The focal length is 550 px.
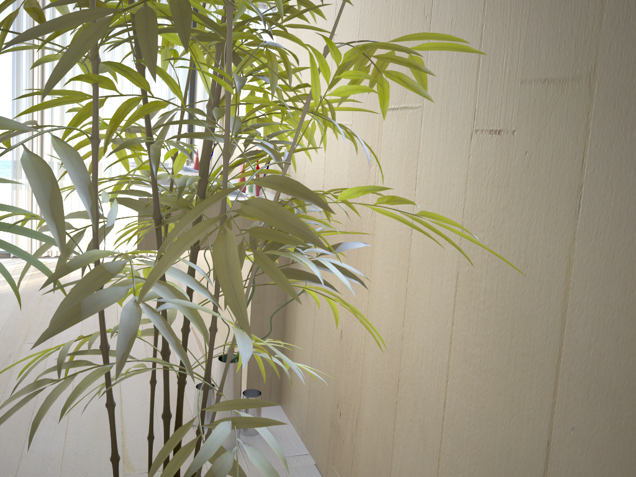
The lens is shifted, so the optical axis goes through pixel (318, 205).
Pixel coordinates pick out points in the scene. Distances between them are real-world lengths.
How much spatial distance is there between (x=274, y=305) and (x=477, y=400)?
1.12m

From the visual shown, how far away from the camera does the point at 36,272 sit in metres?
3.68

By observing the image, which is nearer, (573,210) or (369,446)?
(573,210)

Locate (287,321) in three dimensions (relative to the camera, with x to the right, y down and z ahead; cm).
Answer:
(-11, 43, 202)

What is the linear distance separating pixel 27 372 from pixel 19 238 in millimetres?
3656

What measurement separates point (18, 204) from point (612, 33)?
13.3 feet

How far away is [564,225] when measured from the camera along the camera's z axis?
2.64 feet

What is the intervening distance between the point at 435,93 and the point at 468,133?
15 cm

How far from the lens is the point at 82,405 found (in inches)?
77.8

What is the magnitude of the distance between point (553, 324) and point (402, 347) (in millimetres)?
465

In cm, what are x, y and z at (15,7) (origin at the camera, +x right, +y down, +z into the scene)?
(-207, -135, 376)

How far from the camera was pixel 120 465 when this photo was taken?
1637 millimetres

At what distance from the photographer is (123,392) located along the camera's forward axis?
209 cm

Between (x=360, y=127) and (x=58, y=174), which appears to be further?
(x=58, y=174)

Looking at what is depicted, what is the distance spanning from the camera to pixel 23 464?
5.29ft

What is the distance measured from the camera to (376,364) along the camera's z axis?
1.35 m

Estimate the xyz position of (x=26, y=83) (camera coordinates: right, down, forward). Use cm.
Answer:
(-204, -85, 385)

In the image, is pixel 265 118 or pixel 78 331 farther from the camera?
pixel 78 331

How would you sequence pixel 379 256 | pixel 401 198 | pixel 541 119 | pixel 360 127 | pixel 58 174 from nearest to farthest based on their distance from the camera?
pixel 401 198 → pixel 541 119 → pixel 379 256 → pixel 360 127 → pixel 58 174

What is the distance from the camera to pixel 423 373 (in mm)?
1151

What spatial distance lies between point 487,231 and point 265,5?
5.94 feet

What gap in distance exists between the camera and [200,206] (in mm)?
536

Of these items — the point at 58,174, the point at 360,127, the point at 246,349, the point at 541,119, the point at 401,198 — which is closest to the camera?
the point at 246,349
